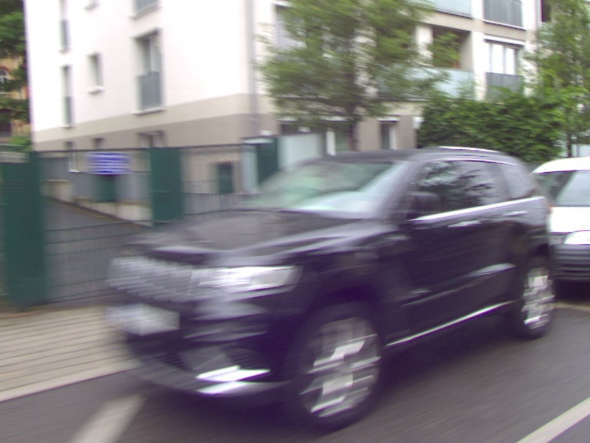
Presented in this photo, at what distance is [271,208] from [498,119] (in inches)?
477

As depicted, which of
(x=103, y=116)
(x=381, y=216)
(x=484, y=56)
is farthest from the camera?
(x=484, y=56)

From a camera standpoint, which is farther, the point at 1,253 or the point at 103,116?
the point at 103,116

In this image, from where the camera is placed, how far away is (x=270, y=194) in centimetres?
528

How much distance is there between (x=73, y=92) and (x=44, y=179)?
1593cm

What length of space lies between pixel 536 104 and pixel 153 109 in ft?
34.4

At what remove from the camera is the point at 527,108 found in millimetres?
14735

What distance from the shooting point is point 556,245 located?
6.12m

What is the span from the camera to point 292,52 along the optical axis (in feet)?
34.5

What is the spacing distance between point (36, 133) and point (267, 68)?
1739 cm

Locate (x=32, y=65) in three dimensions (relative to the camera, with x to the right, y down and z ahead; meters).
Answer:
(-11.18, -6.35, 23.85)

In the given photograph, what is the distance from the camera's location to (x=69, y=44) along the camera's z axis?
20677 mm

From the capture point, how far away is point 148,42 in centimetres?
1734

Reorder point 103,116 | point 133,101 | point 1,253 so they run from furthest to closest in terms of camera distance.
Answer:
point 103,116 > point 133,101 > point 1,253

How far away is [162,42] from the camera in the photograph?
1571cm

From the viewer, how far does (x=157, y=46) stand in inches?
657

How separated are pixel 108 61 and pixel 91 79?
170 cm

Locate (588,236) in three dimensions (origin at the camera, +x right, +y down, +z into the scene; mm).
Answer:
(3554, 161, 7381)

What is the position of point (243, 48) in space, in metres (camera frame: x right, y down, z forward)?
(-1.23, -3.92, 13.44)

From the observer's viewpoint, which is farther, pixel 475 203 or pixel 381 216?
pixel 475 203

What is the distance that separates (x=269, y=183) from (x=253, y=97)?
8413 millimetres

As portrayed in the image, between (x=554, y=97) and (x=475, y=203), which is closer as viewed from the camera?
(x=475, y=203)

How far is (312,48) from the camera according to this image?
11.2 m
